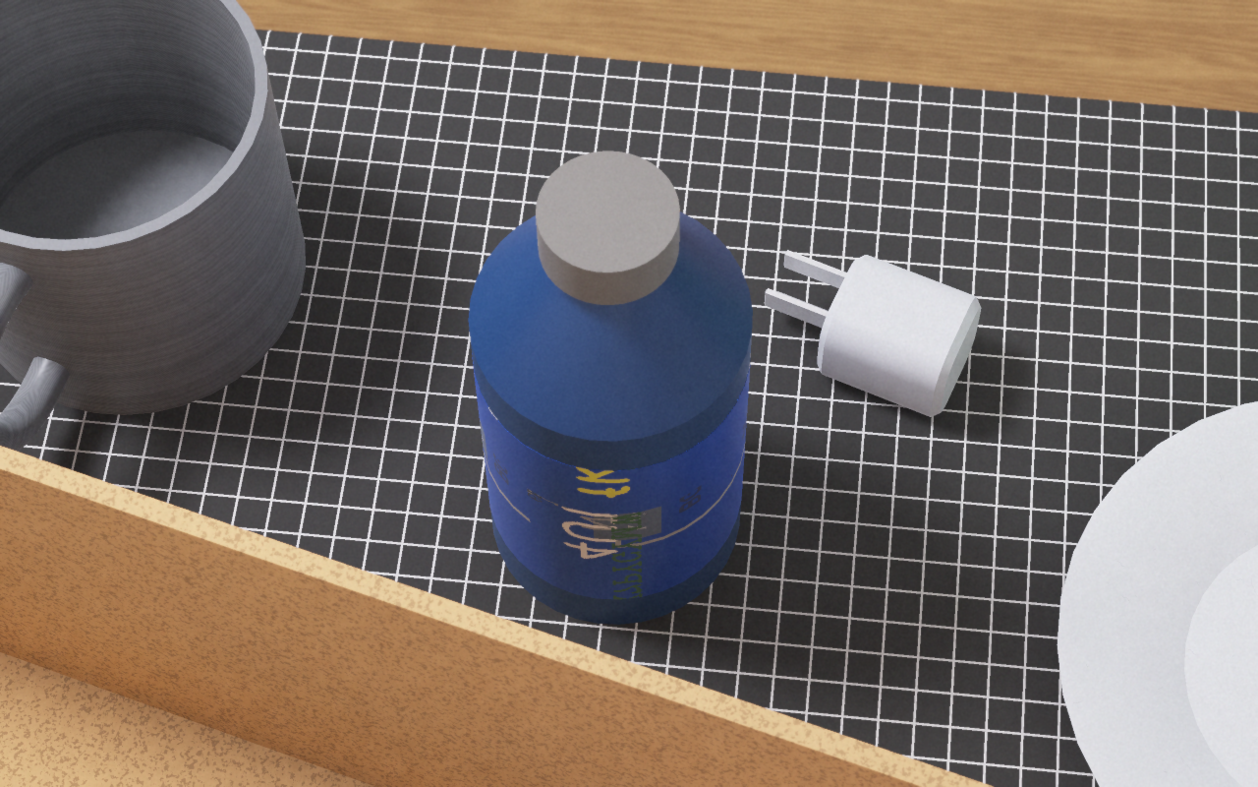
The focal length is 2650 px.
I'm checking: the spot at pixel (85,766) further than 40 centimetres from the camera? yes
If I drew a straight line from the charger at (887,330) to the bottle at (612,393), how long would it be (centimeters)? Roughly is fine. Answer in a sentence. Taking depth into account, the charger at (887,330) and the bottle at (612,393) are 12 centimetres apart.
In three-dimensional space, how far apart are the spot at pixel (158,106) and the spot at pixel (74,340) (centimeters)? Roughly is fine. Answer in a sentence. The straight-line distance between the spot at pixel (158,106) and the spot at pixel (74,340) is 9 centimetres.
